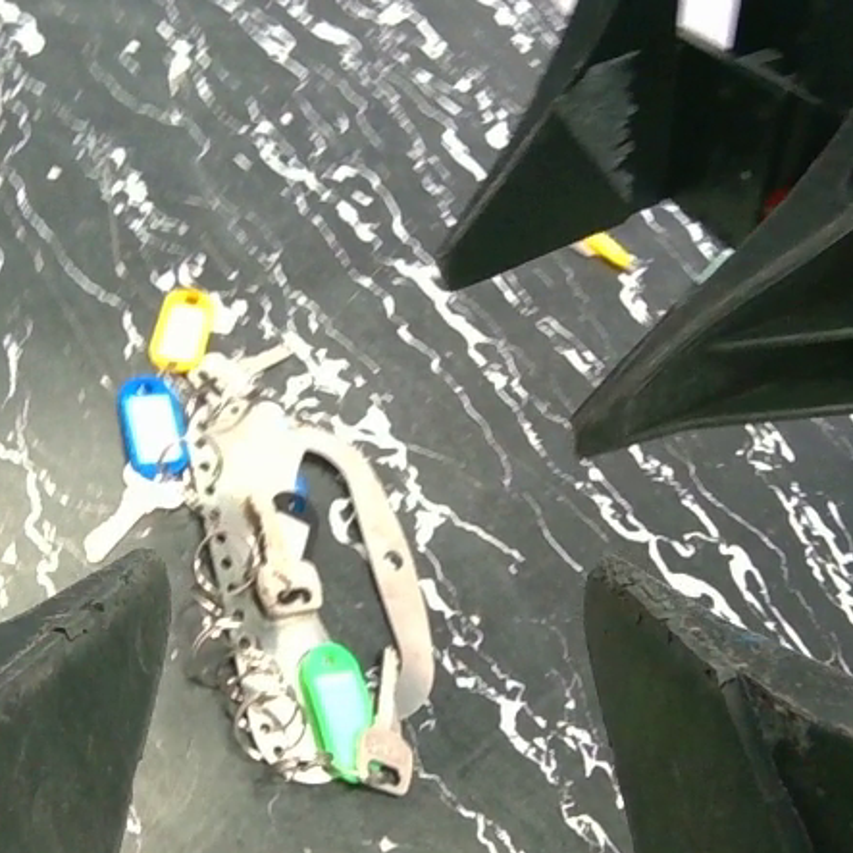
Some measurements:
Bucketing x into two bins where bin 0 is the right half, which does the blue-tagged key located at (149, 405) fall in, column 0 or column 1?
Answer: column 1
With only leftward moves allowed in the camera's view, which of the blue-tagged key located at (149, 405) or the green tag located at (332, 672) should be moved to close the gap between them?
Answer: the green tag
